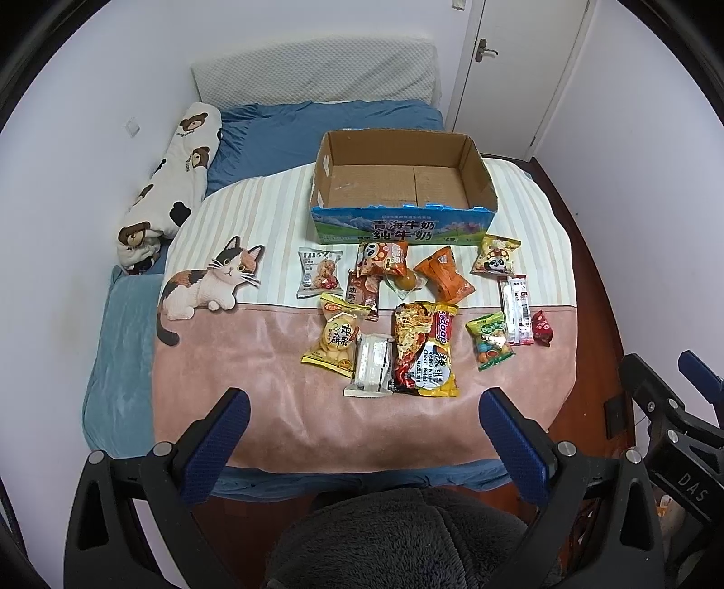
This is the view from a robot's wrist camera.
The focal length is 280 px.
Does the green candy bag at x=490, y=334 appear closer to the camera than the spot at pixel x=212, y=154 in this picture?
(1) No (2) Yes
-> (2) Yes
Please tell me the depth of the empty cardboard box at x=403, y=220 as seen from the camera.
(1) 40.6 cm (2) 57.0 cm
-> (1) 40.6 cm
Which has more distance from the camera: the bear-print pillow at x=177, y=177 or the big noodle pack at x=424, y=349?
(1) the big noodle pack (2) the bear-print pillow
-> (2) the bear-print pillow
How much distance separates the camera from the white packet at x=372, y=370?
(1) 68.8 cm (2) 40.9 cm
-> (2) 40.9 cm
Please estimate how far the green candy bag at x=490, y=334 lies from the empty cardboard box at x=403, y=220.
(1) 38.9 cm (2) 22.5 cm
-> (2) 22.5 cm
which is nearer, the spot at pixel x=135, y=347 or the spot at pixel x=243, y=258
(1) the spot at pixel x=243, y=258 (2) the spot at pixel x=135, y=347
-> (1) the spot at pixel x=243, y=258
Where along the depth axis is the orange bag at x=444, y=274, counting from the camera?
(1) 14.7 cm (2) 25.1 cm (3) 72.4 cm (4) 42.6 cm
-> (4) 42.6 cm
